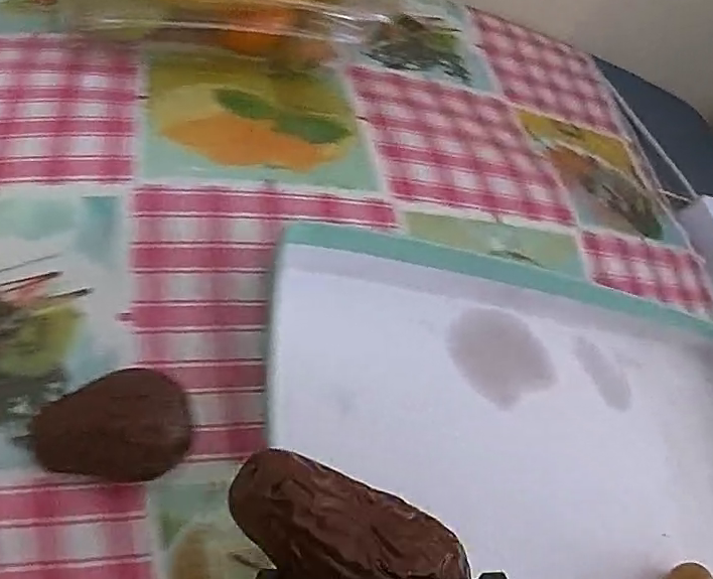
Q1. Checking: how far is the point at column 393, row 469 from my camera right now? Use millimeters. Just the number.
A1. 228

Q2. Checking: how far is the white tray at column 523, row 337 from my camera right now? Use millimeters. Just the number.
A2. 291

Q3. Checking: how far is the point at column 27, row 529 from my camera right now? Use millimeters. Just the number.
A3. 170

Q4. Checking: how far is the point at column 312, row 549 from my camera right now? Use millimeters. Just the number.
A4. 98

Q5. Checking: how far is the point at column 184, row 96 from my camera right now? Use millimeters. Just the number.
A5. 295

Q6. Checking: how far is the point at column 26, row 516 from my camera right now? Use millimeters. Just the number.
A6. 172

